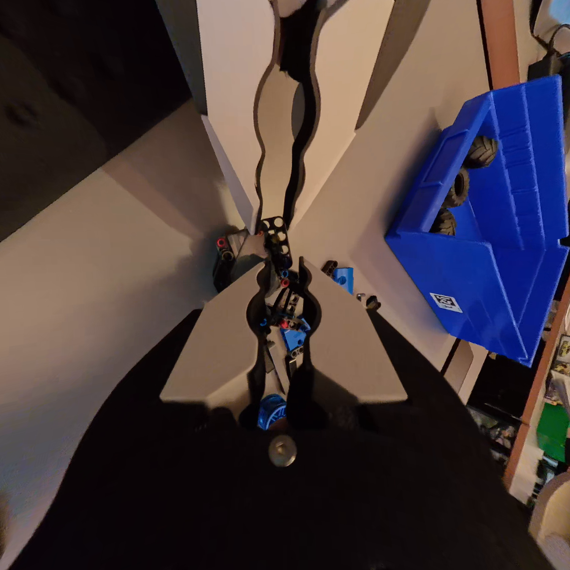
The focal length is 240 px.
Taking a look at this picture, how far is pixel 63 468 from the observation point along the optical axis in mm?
140

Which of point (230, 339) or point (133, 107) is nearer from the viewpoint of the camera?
point (230, 339)

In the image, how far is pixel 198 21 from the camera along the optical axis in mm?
76

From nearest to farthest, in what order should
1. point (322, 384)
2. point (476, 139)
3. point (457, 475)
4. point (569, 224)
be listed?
1. point (457, 475)
2. point (322, 384)
3. point (476, 139)
4. point (569, 224)

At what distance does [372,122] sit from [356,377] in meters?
0.270

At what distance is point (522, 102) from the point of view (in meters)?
0.260

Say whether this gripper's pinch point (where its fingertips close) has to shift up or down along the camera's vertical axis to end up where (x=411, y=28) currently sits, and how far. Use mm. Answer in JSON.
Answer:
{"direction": "up", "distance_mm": 80}

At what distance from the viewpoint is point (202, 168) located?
0.162m

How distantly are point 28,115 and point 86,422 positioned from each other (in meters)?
0.161

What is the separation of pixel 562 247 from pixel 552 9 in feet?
1.120

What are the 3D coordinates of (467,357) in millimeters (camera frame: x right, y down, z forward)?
(364, 146, 478)

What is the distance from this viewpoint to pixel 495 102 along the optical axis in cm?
27.2

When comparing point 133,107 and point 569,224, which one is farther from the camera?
point 569,224

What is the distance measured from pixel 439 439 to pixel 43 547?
0.078 meters

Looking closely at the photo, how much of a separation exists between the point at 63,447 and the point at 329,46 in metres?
0.238

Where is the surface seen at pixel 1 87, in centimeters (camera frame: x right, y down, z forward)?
(-11.5, -8.0, 9.7)

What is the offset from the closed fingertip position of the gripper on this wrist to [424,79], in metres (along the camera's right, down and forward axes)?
(0.165, -0.228, 0.131)

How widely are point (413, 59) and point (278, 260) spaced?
1.000ft

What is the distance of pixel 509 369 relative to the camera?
1507 millimetres

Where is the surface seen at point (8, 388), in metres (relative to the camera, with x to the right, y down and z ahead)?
(-0.143, 0.054, 0.123)

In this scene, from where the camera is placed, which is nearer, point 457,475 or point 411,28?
point 457,475

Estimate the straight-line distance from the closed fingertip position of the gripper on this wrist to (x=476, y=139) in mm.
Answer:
295

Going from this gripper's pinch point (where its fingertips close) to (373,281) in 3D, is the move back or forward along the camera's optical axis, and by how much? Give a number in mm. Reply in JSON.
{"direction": "forward", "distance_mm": 128}

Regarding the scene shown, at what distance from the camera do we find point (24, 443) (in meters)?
0.130

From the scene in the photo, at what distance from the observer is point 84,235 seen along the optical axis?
0.132m

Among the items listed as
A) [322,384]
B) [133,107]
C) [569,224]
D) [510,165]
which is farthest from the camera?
[569,224]

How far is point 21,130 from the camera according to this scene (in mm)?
102
